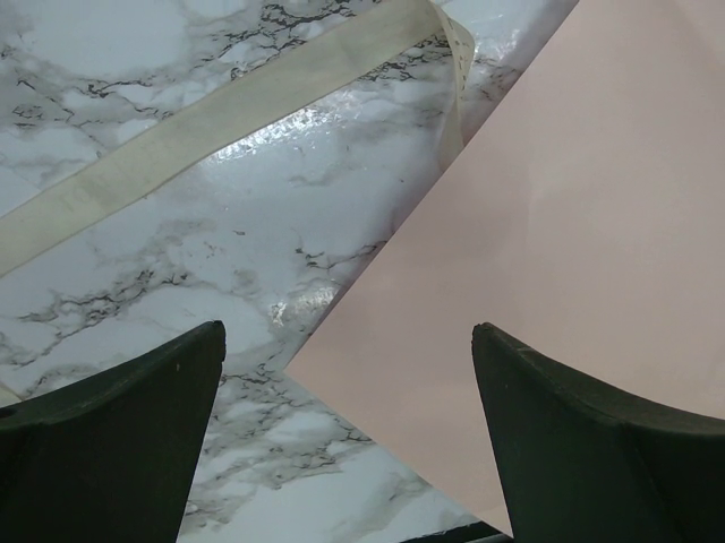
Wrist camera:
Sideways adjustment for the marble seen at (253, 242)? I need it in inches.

Approximately 2.1in to the left.

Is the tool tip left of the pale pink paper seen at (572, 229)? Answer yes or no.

Yes

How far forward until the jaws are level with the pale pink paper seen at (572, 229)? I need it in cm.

9.5cm forward.

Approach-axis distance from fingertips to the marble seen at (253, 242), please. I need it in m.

0.087m forward.

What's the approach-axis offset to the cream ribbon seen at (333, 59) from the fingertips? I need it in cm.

I'd say 13.7cm.

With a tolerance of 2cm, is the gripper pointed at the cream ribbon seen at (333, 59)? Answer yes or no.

No

